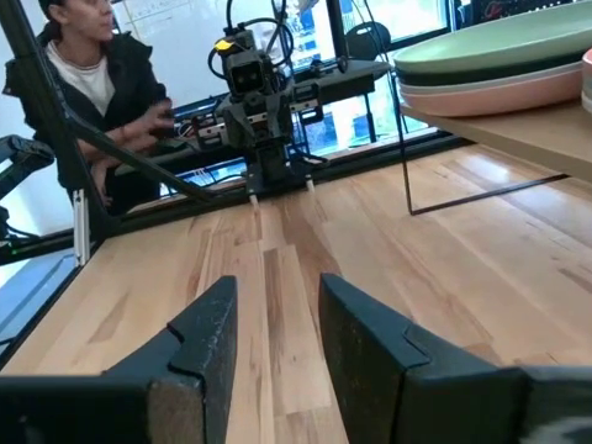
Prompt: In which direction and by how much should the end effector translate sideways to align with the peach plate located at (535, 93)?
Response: Roughly 20.2 cm to the right for the peach plate located at (535, 93).

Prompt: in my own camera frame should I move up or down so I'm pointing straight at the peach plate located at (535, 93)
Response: Nudge it up.

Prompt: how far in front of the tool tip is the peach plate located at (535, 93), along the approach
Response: Close to 20.6 cm.

